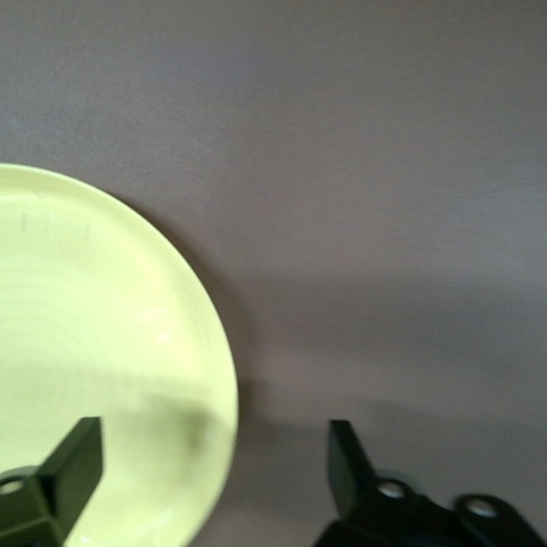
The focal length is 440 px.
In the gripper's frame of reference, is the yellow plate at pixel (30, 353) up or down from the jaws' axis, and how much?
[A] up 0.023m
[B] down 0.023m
[A] up 0.023m
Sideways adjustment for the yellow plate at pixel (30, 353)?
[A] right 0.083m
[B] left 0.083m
[B] left 0.083m
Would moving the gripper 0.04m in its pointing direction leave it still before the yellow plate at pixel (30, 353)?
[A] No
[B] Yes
[A] No
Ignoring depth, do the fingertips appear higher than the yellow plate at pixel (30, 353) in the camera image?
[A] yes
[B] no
[B] no
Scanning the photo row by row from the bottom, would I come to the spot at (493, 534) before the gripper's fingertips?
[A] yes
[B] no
[A] yes
